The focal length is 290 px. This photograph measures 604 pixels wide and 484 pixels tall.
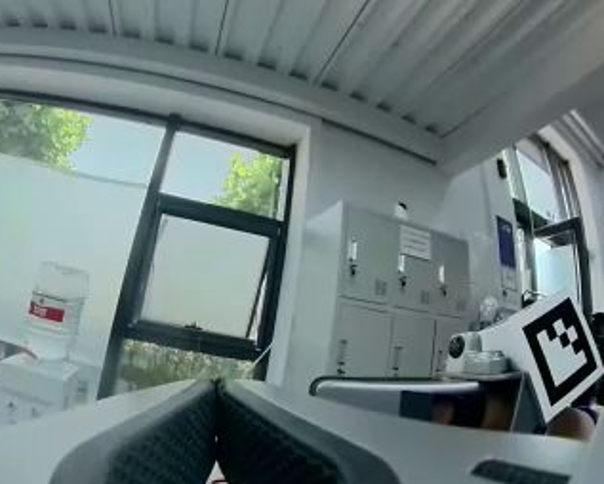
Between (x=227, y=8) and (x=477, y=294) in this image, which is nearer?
(x=227, y=8)

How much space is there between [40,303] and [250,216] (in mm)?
1516

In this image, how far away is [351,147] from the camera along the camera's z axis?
2365 millimetres

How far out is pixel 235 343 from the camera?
193.3 cm

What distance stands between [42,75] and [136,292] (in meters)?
1.922

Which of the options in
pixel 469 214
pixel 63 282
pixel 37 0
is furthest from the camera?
pixel 469 214

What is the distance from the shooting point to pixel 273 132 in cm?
228.9

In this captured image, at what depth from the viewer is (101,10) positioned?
4.489ft

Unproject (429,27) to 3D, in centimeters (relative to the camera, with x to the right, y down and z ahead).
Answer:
(92.4, -138.7, 168.7)

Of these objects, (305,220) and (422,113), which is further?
(422,113)

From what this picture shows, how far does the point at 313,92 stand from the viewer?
2175 mm

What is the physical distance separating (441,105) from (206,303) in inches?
98.87

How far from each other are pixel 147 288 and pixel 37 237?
0.946 meters

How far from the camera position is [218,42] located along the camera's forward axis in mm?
1806

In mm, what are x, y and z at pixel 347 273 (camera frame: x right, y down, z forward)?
(224, 152, 1440)

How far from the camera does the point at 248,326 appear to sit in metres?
2.051

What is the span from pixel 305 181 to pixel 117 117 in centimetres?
164.6

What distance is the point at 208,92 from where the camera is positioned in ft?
6.300

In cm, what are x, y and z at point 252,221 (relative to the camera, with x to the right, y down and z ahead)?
(-36.6, -15.2, 214.5)

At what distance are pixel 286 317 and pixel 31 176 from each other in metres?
2.220

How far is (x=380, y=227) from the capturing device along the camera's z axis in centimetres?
159.7

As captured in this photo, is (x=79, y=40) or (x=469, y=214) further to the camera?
(x=469, y=214)

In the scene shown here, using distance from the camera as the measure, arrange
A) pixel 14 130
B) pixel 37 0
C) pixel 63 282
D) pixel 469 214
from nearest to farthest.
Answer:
pixel 63 282
pixel 37 0
pixel 14 130
pixel 469 214
